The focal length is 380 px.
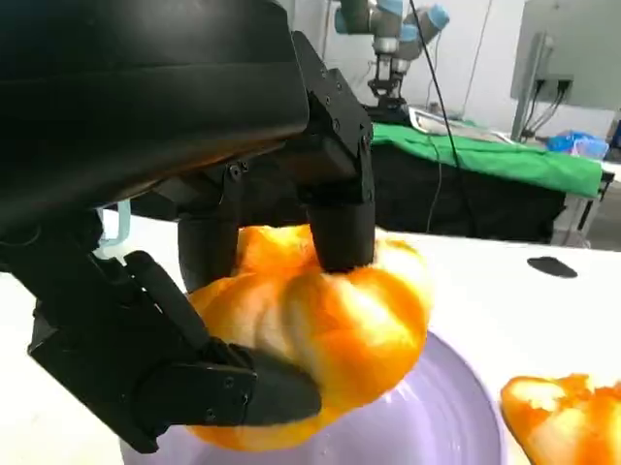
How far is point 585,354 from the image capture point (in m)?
0.312

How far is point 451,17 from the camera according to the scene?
1.784 metres

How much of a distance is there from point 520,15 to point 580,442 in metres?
2.092

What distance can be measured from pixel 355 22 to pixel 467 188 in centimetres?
61.3

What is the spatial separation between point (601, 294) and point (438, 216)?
383mm

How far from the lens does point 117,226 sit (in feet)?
1.499

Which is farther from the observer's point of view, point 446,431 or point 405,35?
point 405,35

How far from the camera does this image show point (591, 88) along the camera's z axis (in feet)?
3.587

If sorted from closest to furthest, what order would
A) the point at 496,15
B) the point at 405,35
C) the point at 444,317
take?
1. the point at 444,317
2. the point at 405,35
3. the point at 496,15

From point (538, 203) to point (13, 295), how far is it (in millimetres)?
843

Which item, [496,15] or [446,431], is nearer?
[446,431]

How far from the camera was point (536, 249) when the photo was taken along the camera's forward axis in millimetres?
543

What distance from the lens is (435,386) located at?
0.794ft

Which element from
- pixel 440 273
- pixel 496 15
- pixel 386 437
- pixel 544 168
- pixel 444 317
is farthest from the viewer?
pixel 496 15

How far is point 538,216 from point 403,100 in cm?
64.7

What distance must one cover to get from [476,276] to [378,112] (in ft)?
2.741

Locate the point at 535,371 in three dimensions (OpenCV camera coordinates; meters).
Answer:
(0.165, 0.104, 0.285)

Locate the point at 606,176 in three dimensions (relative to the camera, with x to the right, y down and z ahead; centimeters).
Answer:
(58.2, -11.5, 75.5)

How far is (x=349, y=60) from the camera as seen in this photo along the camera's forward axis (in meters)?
1.830

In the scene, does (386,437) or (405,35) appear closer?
(386,437)

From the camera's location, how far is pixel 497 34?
1789 millimetres

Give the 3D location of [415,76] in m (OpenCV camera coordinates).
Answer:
(0.482, -0.767, 1.836)

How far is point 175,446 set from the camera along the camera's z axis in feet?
0.615
